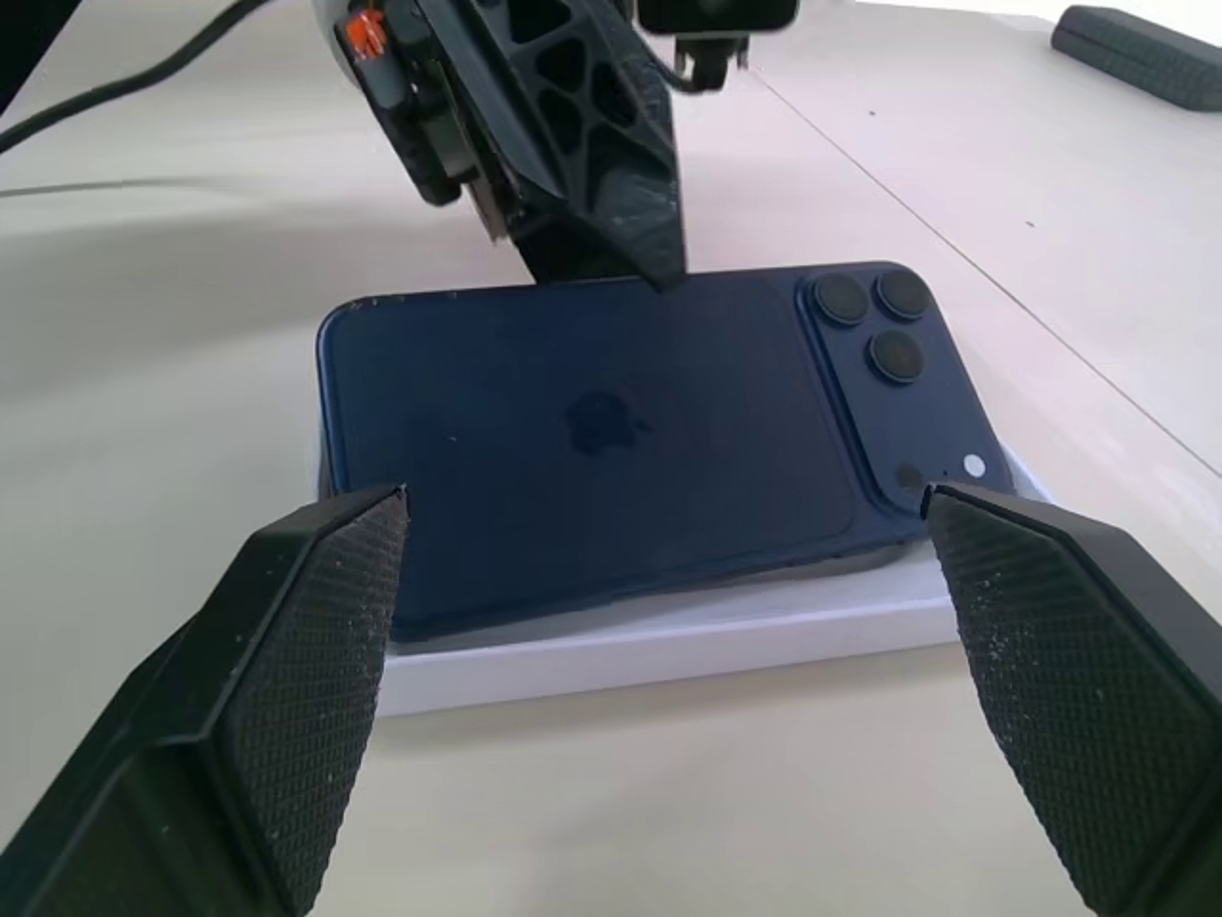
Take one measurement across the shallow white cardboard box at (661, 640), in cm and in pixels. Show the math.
True span ≈ 1.8 cm
Endpoints: (653, 597), (669, 679)
Apparent span = √((669 - 653)² + (679 - 597)²) = 84 px
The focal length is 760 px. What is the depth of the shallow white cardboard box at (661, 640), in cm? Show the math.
Distance = focal length · true span / apparent span = 760 · 1.8 / 84 = 16.3 cm
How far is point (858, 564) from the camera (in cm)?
18.4
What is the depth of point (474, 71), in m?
0.13
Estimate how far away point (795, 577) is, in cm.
17.8
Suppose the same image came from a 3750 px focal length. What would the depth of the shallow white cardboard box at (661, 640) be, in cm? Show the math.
Distance = focal length · true span / apparent span = 3750 · 1.8 / 84 = 80.4 cm
